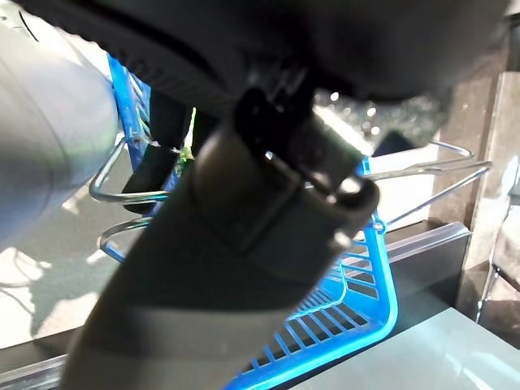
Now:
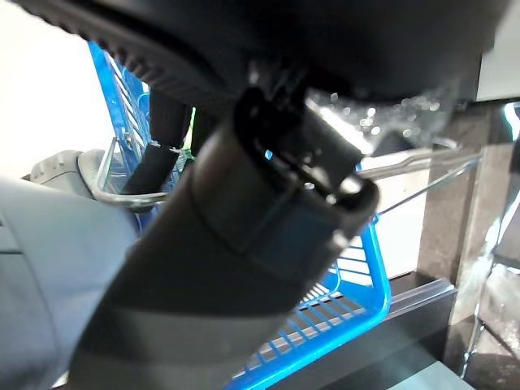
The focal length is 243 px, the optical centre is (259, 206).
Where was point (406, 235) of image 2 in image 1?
[418, 179]
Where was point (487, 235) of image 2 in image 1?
[504, 174]
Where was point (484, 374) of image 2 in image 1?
[498, 321]
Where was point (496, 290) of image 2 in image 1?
[513, 234]
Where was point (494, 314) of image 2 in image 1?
[510, 259]
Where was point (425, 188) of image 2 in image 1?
hidden
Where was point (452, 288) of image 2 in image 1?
[466, 230]
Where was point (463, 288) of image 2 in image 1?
[478, 231]
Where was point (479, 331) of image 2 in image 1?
[494, 278]
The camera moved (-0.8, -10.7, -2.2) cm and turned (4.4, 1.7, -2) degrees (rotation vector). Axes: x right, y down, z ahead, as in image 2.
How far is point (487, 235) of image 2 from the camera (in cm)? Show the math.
Same point in image 1: (504, 174)
Lens distortion: too large to triangulate
Estimated depth: about 77.6 cm
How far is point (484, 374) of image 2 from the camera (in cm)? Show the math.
Same point in image 1: (498, 321)
Lens distortion: too large to triangulate
Estimated depth: about 84.5 cm
